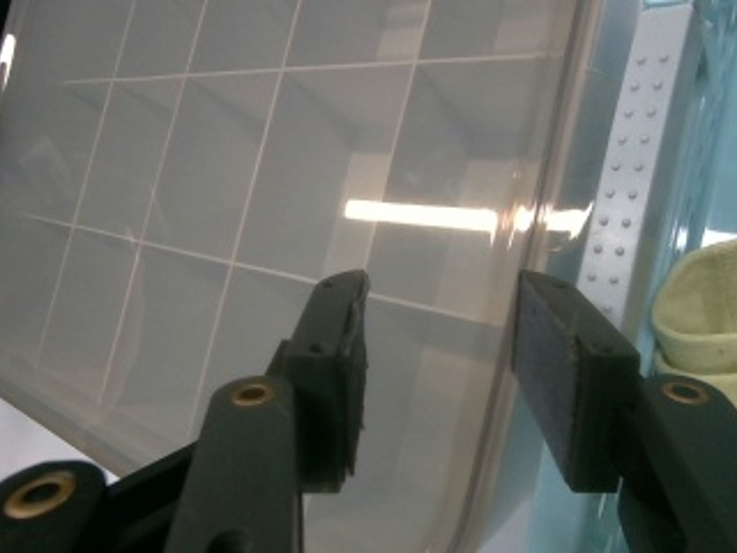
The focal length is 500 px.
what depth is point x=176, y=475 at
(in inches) From the lens, point x=176, y=475 is about 2.6 in away.
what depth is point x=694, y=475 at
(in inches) From the lens, point x=694, y=475 is about 2.0 in away.
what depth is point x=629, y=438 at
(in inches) From the lens, point x=629, y=438 is about 2.7 in away.
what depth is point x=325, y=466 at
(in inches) From the lens, point x=325, y=466 is about 3.0 in away.
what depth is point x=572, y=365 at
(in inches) From the lens, point x=572, y=365 is about 2.8 in away.
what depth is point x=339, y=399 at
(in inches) From the lens, point x=339, y=399 is about 2.9 in away.
